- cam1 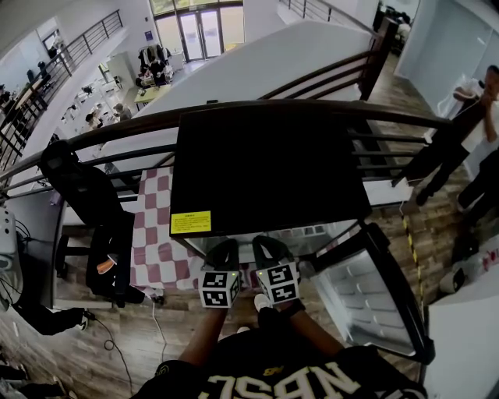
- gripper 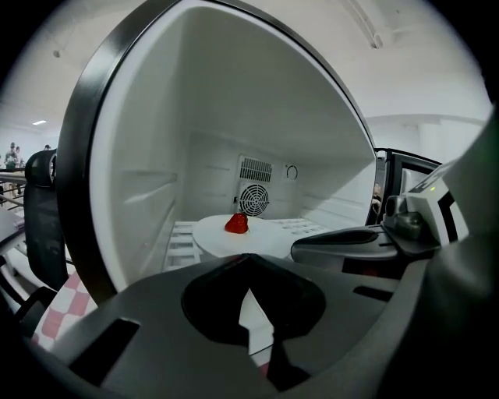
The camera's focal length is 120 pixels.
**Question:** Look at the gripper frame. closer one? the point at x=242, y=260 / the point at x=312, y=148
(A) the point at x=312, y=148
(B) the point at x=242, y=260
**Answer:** (B)

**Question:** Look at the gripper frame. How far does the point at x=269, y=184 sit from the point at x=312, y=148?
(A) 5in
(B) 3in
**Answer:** (A)

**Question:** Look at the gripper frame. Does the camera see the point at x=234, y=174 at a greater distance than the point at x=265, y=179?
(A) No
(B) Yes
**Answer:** (A)

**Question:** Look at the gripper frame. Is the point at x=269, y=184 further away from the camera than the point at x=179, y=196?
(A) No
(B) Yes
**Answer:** (B)

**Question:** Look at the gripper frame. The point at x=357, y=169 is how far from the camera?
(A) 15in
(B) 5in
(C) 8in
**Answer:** (C)

